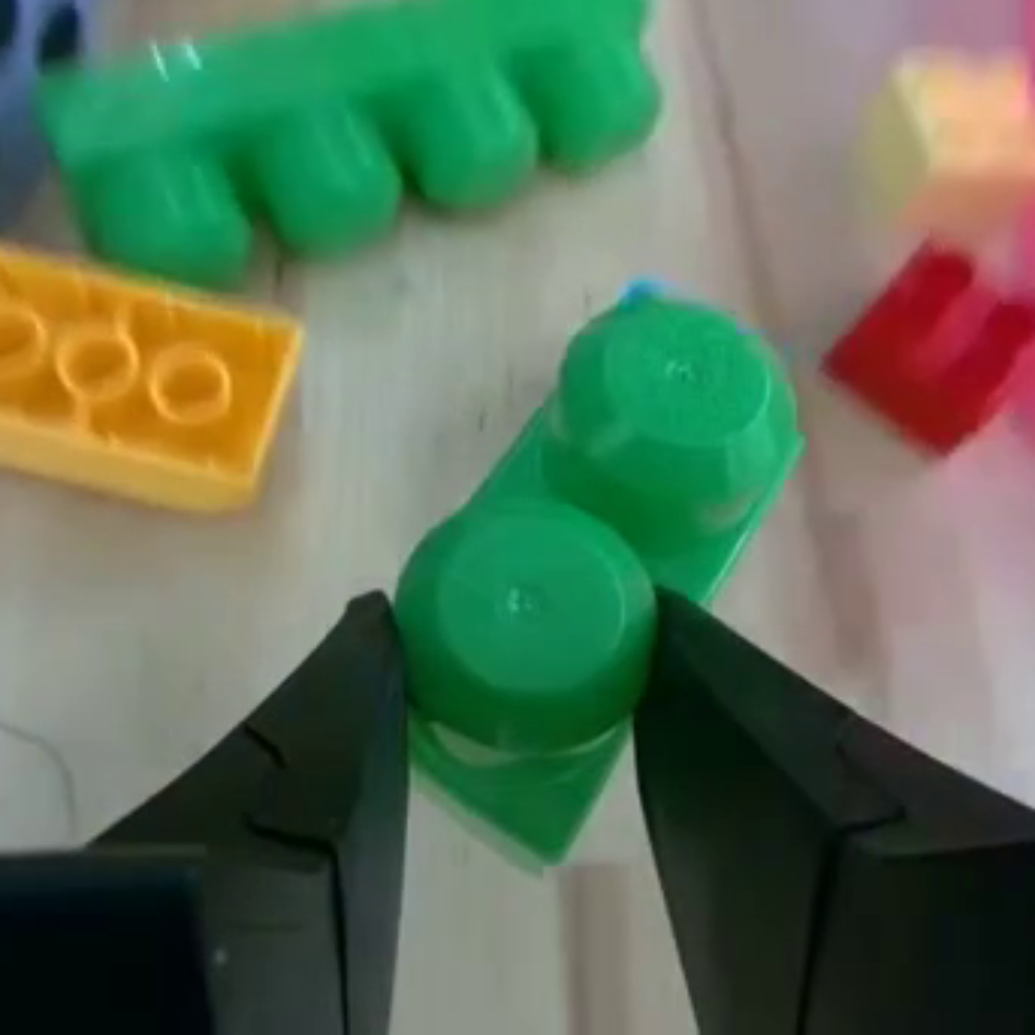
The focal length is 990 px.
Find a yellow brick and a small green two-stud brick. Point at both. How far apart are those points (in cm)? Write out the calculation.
Yellow brick: pixel (85, 372), depth ≈ 16.4 cm
Small green two-stud brick: pixel (598, 553), depth ≈ 9.7 cm
Offset in the image plane ≈ 7.9 cm
Depth offset = 16.4 - 9.7 = 6.7 cm
Straight-line distance = sqrt(offset in the image plane^2 + depth offset^2) = sqrt(7.9^2 + 6.7^2) = 10.4 cm
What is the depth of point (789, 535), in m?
0.19
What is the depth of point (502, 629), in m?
0.09
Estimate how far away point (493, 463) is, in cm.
19.0
